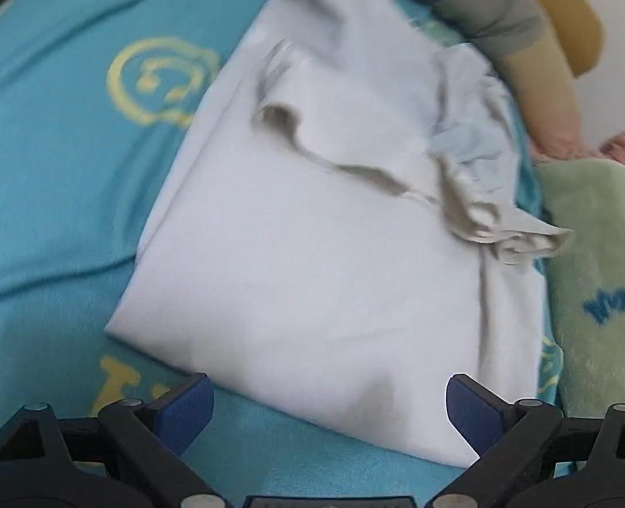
farthest of the point at 138,341 and the point at 586,298: The point at 586,298
the point at 523,354 distance from lens: 30.3 cm
the point at 61,214 vs the point at 236,95 farther: The point at 236,95
